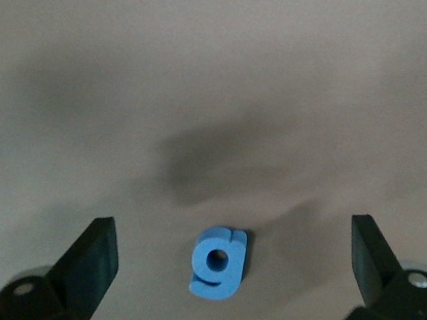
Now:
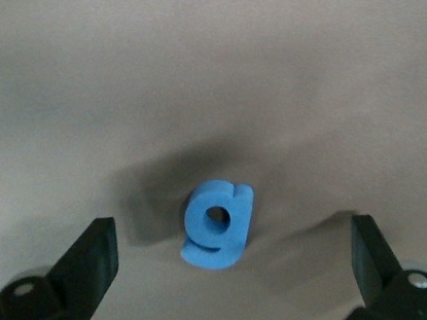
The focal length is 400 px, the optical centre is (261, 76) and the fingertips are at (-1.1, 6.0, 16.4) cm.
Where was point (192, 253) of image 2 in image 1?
[198, 287]
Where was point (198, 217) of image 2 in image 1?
[202, 257]
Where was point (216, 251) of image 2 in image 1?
[218, 285]
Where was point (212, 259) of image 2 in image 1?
[214, 292]
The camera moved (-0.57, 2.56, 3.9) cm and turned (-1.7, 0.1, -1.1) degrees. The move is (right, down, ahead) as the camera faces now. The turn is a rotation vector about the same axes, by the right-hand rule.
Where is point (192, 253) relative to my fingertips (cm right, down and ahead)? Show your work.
Match in image 1: (198, 287)
Lens distortion: small
Without the rotation = (198, 287) rotated by (1.7, -0.1, 1.1) degrees = (194, 271)
Disparity in y = 271 − 253 = 18 px
Pixels from centre = 271 − 76 = 195 px
Depth = (focal length × move down − pixels from centre × move ahead) / disparity = (400 × 2.56 − 195 × 3.9) / 18 = (1024 − 760.5) / 18 = 263.5 / 18 = 14.6 cm
Right of the camera = (x − centre x) × depth / focal length = (192 − 261) × 14.6 / 400 = -2.5 cm
Down from the camera = (y − centre y) × depth / focal length = (253 − 76) × 14.6 / 400 = 6.5 cm
From the fingertips = (right, down, depth) − fingertips = (-2.5, 6.5, 14.6) − (-1.1, 6.0, 16.4) = (-1.4, 0.5, -1.8) cm
Is that point where the fingertips would close? yes
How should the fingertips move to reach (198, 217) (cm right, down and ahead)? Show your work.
Match in image 1: (202, 257)
Lens distortion: small
Without the rotation = (202, 257) rotated by (1.7, -0.1, 1.1) degrees = (199, 242)
Disparity in y = 242 − 217 = 25 px
Pixels from centre = 242 − 76 = 166 px
Depth = (focal length × move down − pixels from centre × move ahead) / disparity = (400 × 2.56 − 166 × 3.9) / 25 = (1024 − 647.4) / 25 = 376.6 / 25 = 15.1 cm
Right of the camera = (x − centre x) × depth / focal length = (198 − 261) × 15.1 / 400 = -2.4 cm
Down from the camera = (y − centre y) × depth / focal length = (217 − 76) × 15.1 / 400 = 5.3 cm
From the fingertips = (right, down, depth) − fingertips = (-2.4, 5.3, 15.1) − (-1.1, 6.0, 16.4) = (-1.3, -0.7, -1.3) cm
Is that point where the fingertips would close? yes
